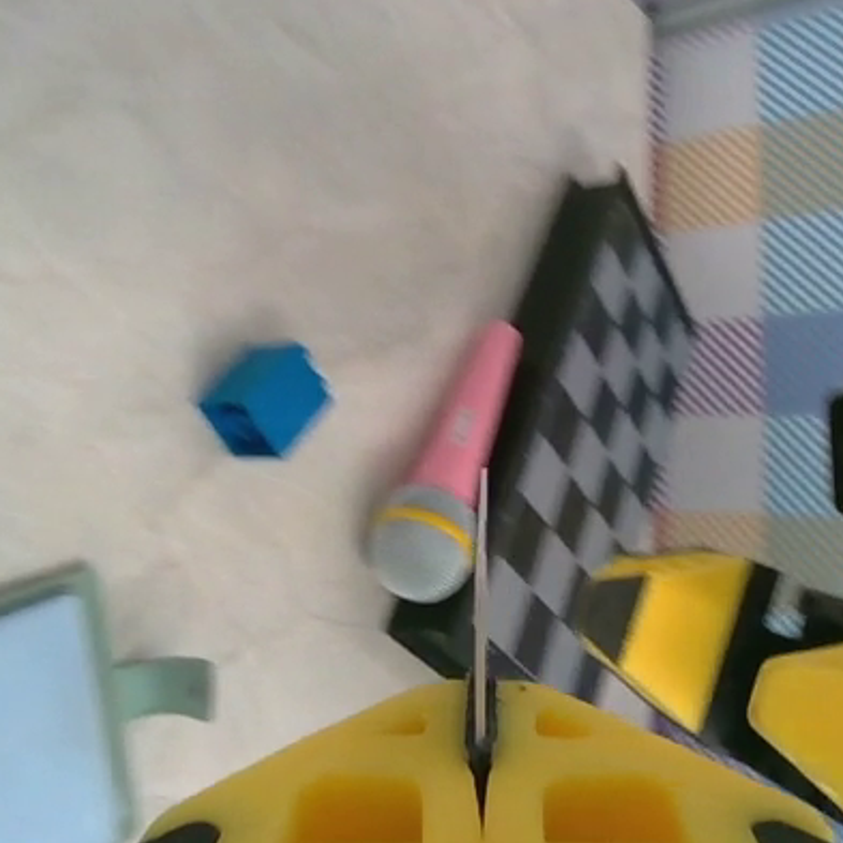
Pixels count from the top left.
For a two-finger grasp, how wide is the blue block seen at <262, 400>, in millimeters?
52 millimeters wide.
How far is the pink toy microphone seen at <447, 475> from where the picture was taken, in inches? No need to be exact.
It's roughly 17 inches from the lens.
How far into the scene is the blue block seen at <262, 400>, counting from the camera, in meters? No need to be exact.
It's 0.33 meters away.
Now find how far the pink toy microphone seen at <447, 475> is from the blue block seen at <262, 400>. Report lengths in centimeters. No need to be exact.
About 13 centimeters, straight-line.
